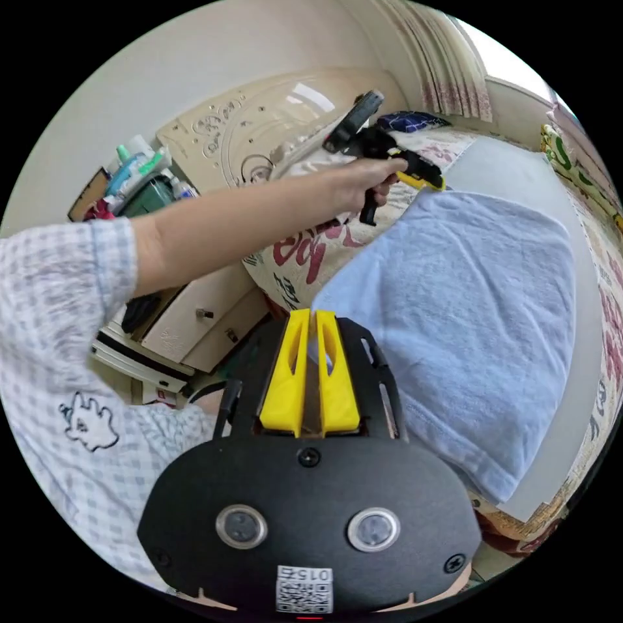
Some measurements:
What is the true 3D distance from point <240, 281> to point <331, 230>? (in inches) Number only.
16.7
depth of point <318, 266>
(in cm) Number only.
33.6
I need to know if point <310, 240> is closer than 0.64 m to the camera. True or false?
true
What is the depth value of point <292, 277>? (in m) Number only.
0.370
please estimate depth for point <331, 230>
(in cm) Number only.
38.3
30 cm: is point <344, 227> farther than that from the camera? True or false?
true
